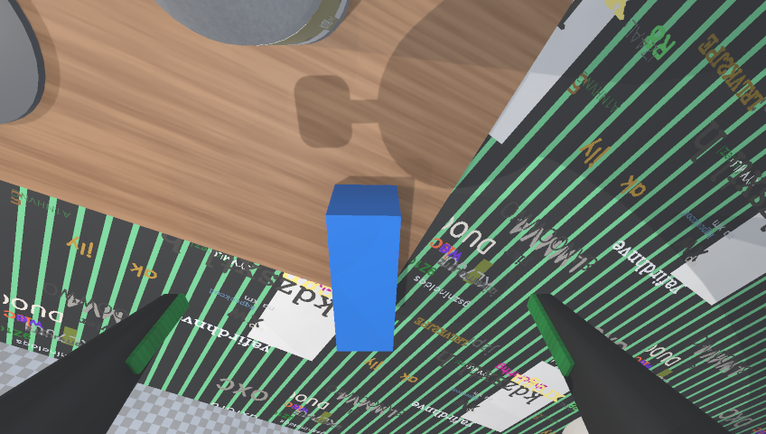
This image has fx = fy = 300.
Input: How far are the gripper fingertips from the block (centimeters)? Tell me briefly.
Output: The fingertips are 9.1 centimetres from the block.
Input: How far are the gripper fingertips from the surface at (14, 205) (centimeters)? Tell me briefly.
Output: The fingertips are 27.1 centimetres from the surface at (14, 205).
Input: How far are the gripper fingertips from the surface at (313, 416) (centimeters)? Tell me briefly.
Output: The fingertips are 33.2 centimetres from the surface at (313, 416).
Input: How far are the gripper fingertips from the surface at (355, 166) (centimeters)? Tell me briefly.
Output: The fingertips are 11.8 centimetres from the surface at (355, 166).
